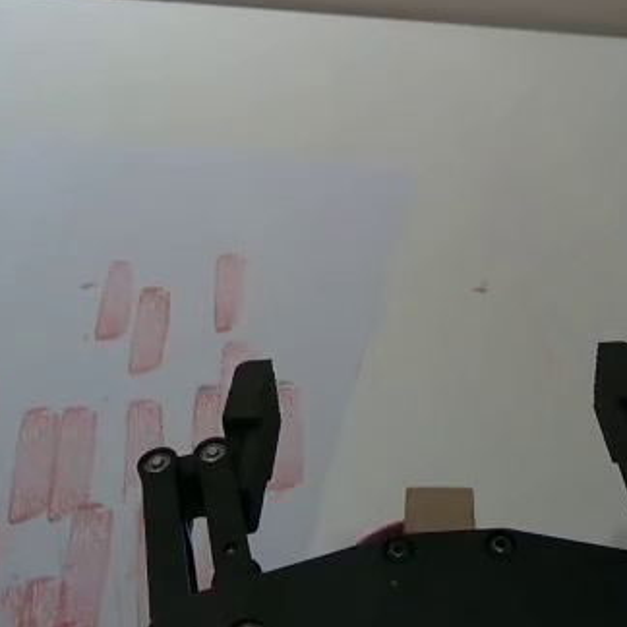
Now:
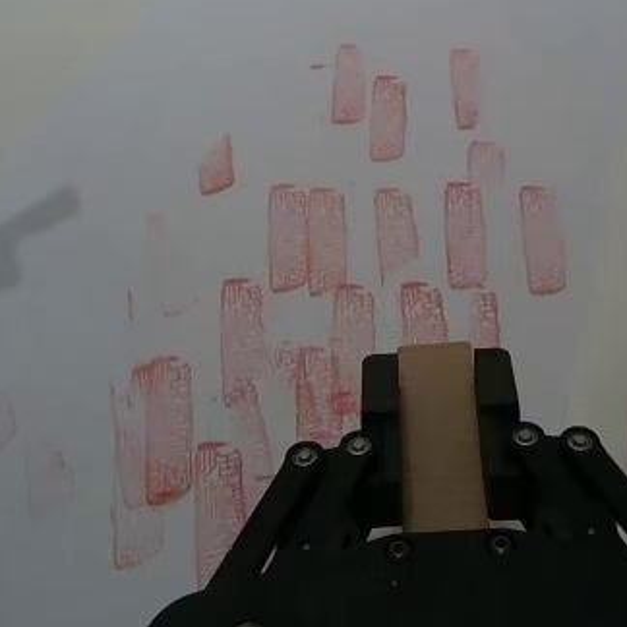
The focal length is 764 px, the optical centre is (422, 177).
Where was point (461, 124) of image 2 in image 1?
[218, 327]
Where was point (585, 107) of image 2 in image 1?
[336, 298]
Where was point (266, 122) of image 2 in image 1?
[26, 347]
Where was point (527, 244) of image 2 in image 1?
hidden
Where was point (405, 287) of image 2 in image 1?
hidden
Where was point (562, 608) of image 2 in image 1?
on the gripper
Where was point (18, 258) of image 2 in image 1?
out of view
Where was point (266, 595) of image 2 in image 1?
on the gripper
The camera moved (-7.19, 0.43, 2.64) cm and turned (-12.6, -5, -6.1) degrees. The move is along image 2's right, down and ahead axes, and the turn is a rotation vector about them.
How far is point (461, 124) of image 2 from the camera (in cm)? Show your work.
Match in image 1: (218, 327)
Lens distortion: small
With the camera's turn undone = (218, 327) rotated by (12.6, 5, 6.1) degrees = (285, 138)
Parallax in x = 285 - 461 = -176 px
Pixels from centre = 285 - 422 = -137 px
Depth = (focal length * move right - pixels from centre * move ahead) / parallax = (764 * (-7.19) - (-137) * 2.64) / (-176) = (-5493.16 - (-361.68)) / (-176) = -5131.48 / (-176) = 29.2 cm
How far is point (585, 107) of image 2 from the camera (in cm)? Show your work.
Match in image 1: (336, 298)
Lens distortion: small
With the camera's turn undone = (336, 298) rotated by (12.6, 5, 6.1) degrees = (400, 123)
Parallax in x = 400 - 585 = -185 px
Pixels from centre = 400 - 422 = -22 px
Depth = (focal length * move right - pixels from centre * move ahead) / parallax = (764 * (-7.19) - (-22) * 2.64) / (-185) = (-5493.16 - (-58.08)) / (-185) = -5435.08 / (-185) = 29.4 cm
